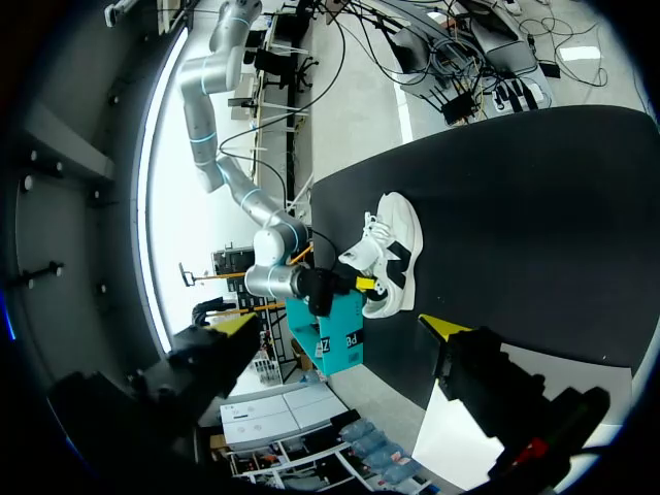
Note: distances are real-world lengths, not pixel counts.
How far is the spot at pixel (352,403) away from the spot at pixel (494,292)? 9.9 feet
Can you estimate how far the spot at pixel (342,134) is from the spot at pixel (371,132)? 1.7 feet
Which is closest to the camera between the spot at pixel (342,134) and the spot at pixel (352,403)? The spot at pixel (342,134)
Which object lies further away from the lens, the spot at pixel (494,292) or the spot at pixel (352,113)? The spot at pixel (352,113)
